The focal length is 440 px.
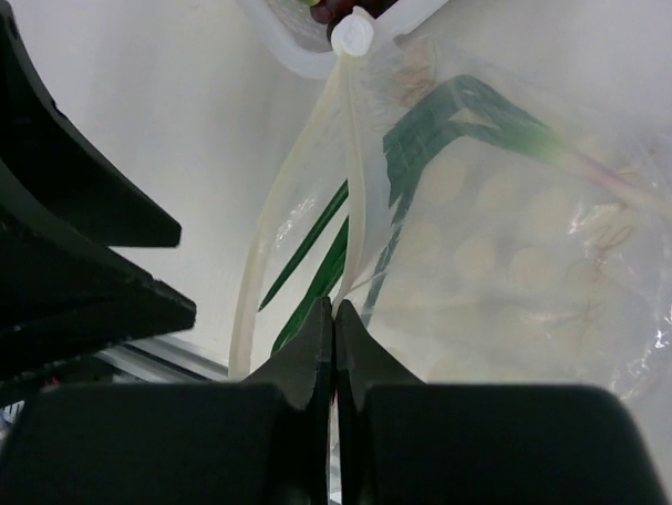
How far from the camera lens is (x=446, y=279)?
0.31 m

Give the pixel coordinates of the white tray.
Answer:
[279,43]

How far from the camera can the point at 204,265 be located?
0.39m

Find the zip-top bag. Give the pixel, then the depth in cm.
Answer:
[512, 237], 29.2 cm

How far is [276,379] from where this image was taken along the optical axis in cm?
8.1

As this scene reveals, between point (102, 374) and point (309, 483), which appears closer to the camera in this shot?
point (309, 483)

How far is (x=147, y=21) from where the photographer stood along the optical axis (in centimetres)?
39.9

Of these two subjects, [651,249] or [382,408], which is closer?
[382,408]

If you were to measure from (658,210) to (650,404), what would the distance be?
0.412 feet

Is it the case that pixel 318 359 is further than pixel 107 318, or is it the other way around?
pixel 107 318

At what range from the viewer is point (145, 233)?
8.53 inches

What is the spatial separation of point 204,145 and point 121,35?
0.14 m

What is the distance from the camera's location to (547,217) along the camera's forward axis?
0.29 meters

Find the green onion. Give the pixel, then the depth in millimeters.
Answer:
(467,121), 298 millimeters

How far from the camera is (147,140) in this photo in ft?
1.32

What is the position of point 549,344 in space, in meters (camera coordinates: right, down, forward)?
(0.144, 0.062, 0.290)

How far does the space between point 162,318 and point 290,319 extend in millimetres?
177

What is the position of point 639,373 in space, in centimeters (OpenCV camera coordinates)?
(19.7, 7.9, 27.7)

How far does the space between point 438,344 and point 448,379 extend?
2.6 cm

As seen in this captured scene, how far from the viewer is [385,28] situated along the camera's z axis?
225mm
